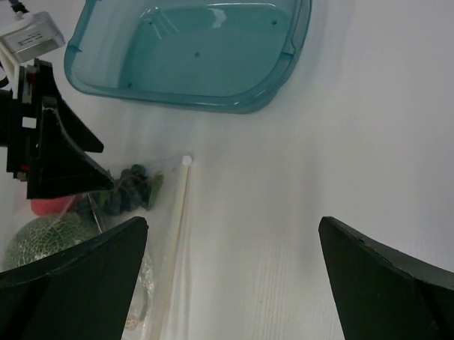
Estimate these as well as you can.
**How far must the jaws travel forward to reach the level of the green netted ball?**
Approximately 10.5 centimeters.

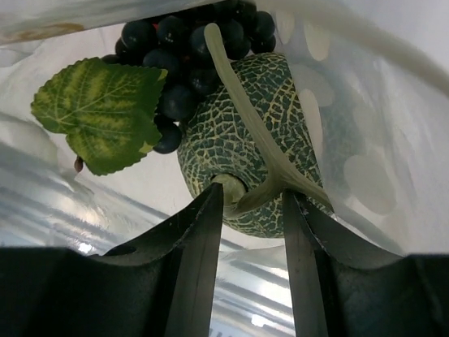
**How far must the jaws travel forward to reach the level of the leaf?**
Approximately 2.5 centimeters.

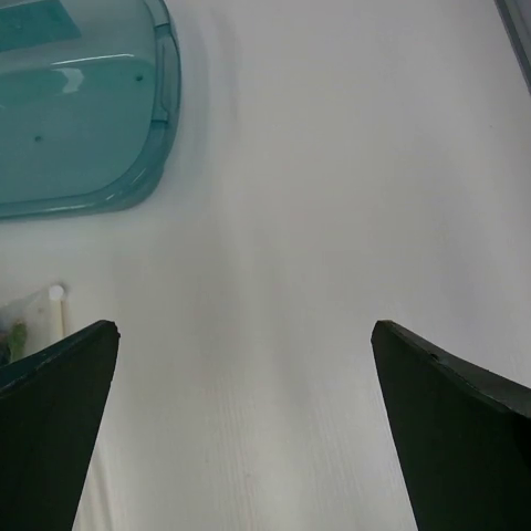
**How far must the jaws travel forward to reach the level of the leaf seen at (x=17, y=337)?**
Approximately 14.7 centimeters.

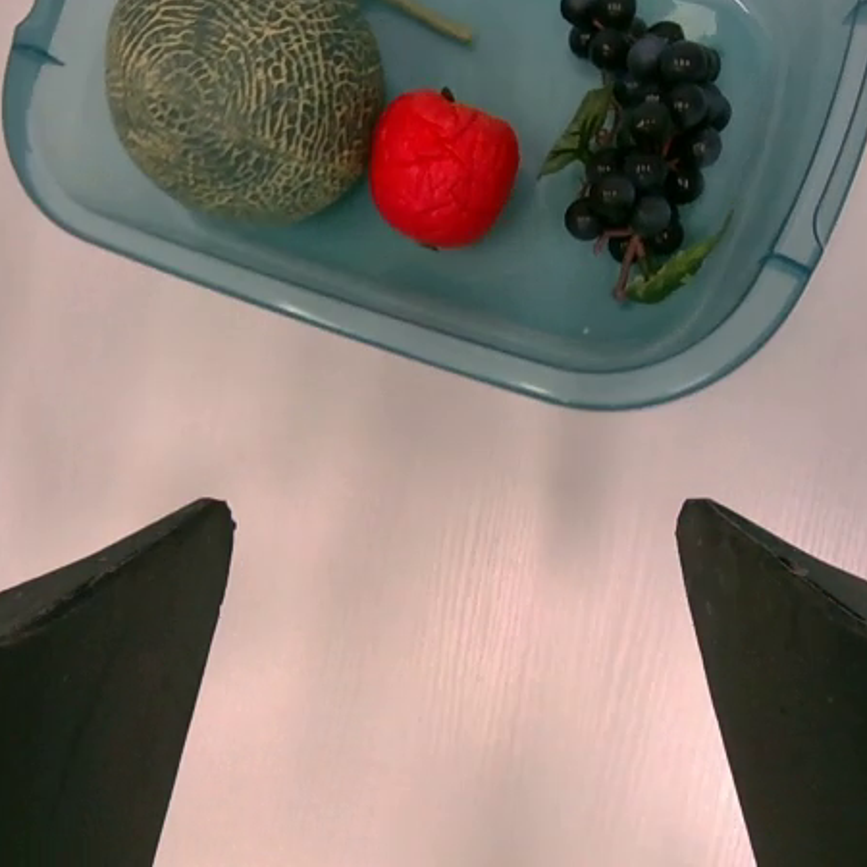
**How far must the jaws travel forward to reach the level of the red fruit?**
Approximately 20.1 centimeters.

